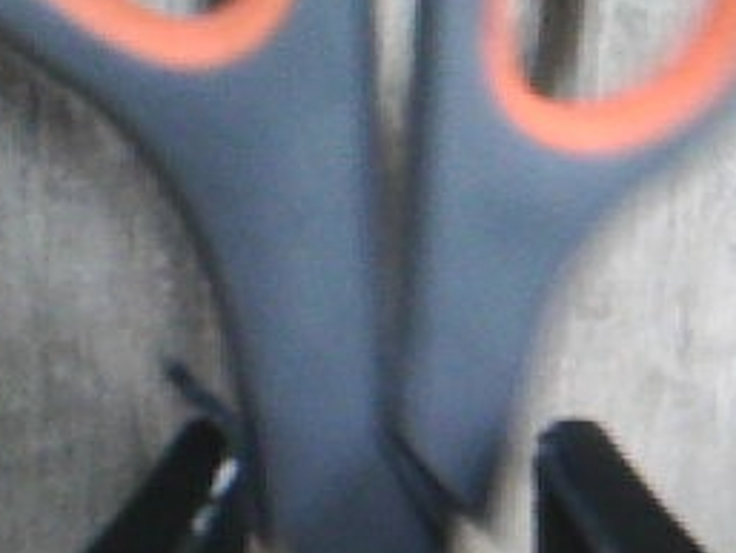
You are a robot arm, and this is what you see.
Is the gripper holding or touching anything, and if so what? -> Possibly the scissors; contact isn't clear
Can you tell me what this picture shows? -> A blurry close-up of scissors with dark grey-blue and orange handles on a greyish, streaky surface, with dark gripper fingers at the bottom edge.
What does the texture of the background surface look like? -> It is greyish with faint, uneven streaks, a bit like weathered wood grain.
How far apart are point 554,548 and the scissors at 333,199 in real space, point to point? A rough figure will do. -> Approx. 3 centimeters
